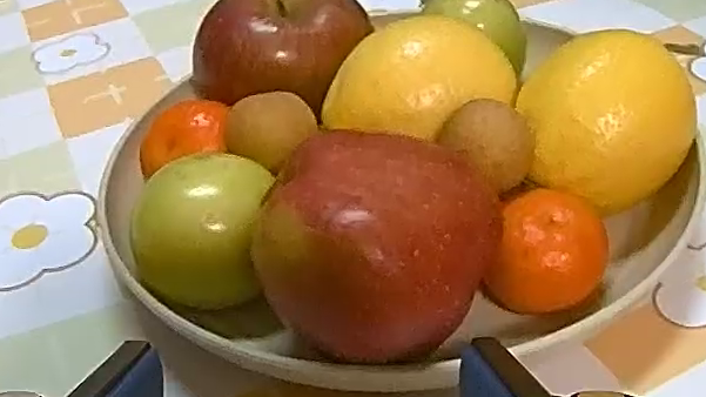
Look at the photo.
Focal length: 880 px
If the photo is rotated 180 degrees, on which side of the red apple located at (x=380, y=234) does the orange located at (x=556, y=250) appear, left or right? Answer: Left.
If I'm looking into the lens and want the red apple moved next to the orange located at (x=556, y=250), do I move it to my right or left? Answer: Left.
